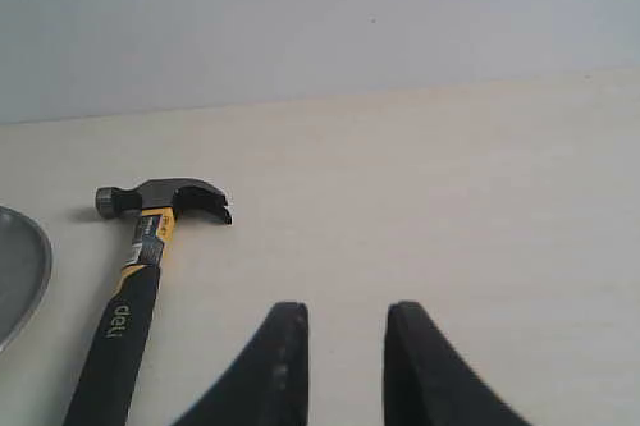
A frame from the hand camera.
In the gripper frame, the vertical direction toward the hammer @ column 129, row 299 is down.
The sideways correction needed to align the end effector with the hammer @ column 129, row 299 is 5 inches to the left.
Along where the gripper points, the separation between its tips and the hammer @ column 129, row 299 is 9 inches.
